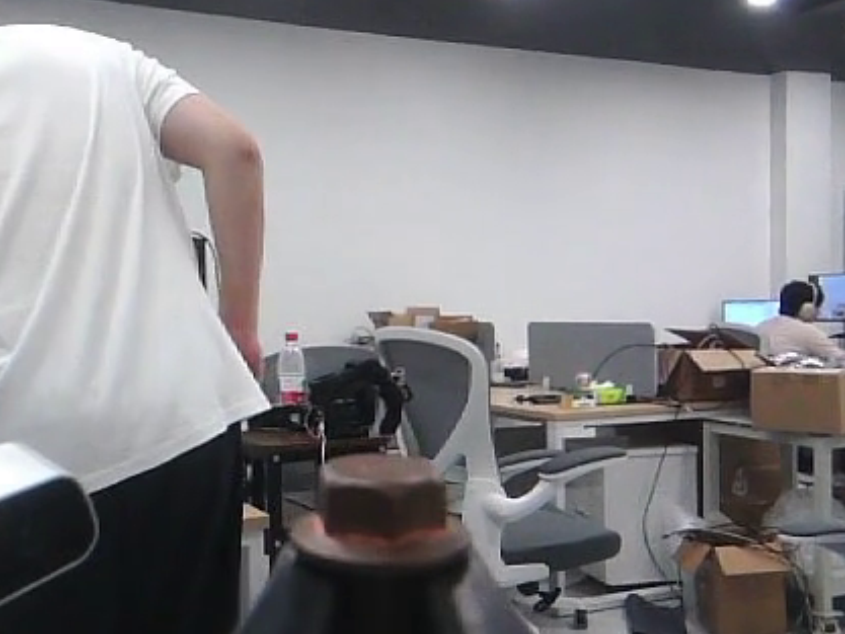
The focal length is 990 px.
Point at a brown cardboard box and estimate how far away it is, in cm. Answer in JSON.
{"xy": [795, 402], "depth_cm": 359.6}
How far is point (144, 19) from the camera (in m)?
4.20
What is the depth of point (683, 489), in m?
3.88
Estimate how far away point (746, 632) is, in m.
3.39
